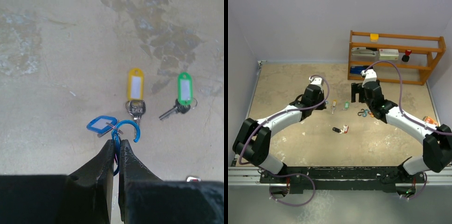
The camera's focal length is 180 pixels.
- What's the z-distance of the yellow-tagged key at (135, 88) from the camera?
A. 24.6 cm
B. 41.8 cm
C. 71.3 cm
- A. 24.6 cm
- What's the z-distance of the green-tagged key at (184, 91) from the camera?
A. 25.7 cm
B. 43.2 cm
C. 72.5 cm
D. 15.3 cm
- A. 25.7 cm
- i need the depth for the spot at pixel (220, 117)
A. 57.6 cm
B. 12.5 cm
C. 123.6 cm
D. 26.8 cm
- D. 26.8 cm
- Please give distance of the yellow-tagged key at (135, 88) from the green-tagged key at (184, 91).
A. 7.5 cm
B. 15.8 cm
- A. 7.5 cm
